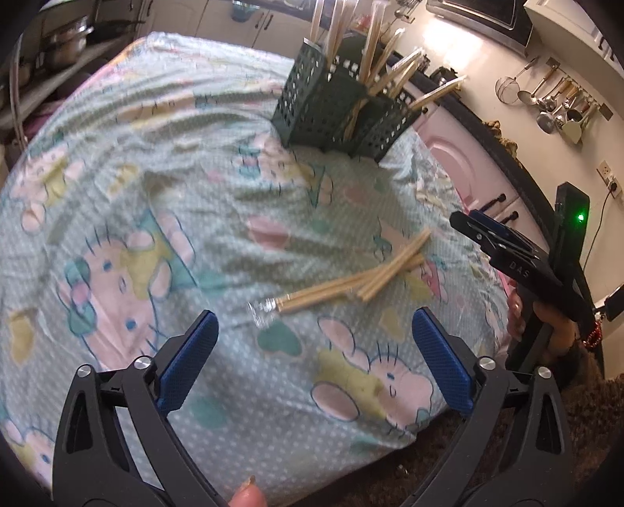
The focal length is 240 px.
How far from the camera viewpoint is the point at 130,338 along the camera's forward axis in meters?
0.103

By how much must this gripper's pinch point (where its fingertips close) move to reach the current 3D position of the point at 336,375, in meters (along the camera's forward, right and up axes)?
(0.013, 0.017, -0.049)

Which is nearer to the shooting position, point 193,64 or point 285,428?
point 285,428

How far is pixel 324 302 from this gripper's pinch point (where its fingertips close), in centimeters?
4.9

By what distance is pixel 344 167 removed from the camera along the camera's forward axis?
28.6cm

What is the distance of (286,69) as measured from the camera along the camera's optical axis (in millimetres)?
448

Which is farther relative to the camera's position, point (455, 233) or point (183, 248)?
point (455, 233)

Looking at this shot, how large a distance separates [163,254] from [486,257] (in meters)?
0.522

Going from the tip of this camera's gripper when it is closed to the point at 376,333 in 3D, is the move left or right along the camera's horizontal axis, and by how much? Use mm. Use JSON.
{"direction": "right", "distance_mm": 54}

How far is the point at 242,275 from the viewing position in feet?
0.528

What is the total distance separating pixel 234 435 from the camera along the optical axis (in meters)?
0.099

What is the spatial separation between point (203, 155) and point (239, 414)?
213 mm

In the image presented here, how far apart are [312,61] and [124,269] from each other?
259 mm

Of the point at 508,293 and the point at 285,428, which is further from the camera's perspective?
the point at 508,293

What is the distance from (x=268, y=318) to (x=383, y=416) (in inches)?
4.25

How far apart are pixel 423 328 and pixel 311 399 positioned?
0.085 meters

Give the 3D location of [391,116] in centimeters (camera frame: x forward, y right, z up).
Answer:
(28.1, 10.9, 18.0)

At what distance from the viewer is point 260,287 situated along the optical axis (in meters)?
0.163

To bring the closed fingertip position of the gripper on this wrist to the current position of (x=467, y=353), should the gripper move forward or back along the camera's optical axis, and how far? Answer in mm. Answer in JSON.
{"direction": "back", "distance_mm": 59}

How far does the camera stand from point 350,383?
0.141 metres

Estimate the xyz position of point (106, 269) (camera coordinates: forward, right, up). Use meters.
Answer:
(0.113, -0.133, -0.013)

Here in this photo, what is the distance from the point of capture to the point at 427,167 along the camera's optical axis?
18.65 inches

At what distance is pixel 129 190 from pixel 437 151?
770 mm

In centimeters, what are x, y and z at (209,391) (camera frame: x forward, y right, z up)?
(10.9, -5.7, -8.1)

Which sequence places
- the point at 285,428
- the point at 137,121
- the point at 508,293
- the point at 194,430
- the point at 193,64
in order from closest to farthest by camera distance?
the point at 194,430, the point at 285,428, the point at 137,121, the point at 193,64, the point at 508,293

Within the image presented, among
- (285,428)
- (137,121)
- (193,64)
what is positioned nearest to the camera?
(285,428)

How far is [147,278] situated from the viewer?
0.126m
